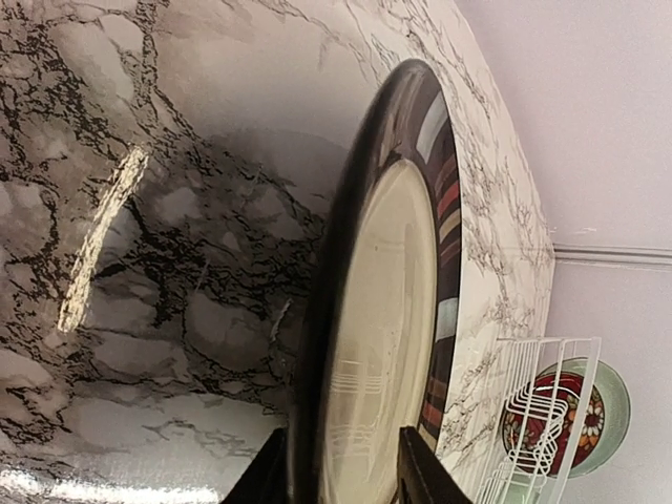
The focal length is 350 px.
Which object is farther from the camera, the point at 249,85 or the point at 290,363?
the point at 290,363

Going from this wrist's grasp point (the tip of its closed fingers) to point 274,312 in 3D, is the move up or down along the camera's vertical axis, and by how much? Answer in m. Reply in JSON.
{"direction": "up", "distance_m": 0.032}

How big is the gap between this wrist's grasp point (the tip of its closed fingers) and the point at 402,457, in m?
0.018

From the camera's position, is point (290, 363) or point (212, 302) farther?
point (290, 363)

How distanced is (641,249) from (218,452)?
85.8cm

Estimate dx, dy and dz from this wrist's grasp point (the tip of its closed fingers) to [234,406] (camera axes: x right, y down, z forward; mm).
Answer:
(-42, 3, 30)

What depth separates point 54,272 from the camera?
0.075 m

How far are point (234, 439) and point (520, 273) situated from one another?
423 mm

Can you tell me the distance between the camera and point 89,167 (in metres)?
0.081

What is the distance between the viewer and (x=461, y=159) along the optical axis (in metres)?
0.264

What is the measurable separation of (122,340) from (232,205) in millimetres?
59

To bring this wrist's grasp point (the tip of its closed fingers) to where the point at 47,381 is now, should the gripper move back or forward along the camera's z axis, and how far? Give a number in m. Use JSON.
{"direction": "back", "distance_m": 0.020}

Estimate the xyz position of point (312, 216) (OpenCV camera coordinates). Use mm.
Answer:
(-13, -18, 149)

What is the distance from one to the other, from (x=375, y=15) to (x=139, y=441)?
237mm

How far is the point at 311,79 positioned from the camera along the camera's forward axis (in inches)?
5.62

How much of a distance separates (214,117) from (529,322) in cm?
55.8

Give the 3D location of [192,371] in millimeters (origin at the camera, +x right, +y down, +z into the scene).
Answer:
(-51, 38, 110)

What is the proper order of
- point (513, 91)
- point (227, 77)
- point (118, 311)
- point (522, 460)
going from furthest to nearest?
1. point (522, 460)
2. point (513, 91)
3. point (227, 77)
4. point (118, 311)

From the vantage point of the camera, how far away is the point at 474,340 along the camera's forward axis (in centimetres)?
30.7

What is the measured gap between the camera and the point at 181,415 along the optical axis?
0.106 meters

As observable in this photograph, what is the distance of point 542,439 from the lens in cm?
39.6

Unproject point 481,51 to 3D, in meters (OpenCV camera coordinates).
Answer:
(0.156, -0.234, 0.333)

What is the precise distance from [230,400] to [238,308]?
3.6 centimetres

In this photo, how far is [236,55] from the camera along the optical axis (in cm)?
11.4

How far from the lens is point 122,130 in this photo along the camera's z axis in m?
0.087

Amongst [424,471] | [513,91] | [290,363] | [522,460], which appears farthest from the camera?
[522,460]

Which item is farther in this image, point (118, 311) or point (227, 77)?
point (227, 77)
